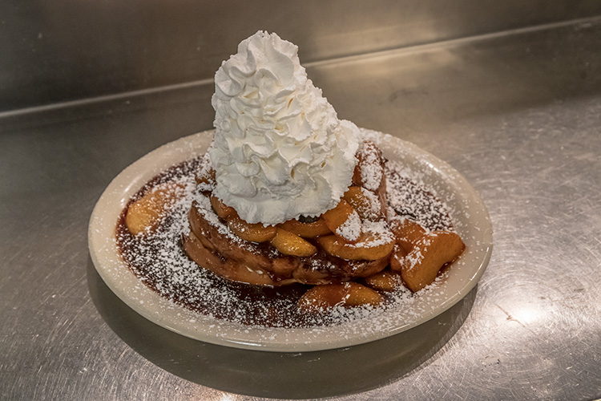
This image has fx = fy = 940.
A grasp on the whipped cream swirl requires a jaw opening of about 0.092 m.
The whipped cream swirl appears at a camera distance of 0.591 m.
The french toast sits 0.607 m from the camera.
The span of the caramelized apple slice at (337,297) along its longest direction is 0.054 m.
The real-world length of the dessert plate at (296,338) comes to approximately 0.259 m.
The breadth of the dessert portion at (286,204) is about 0.210 m.
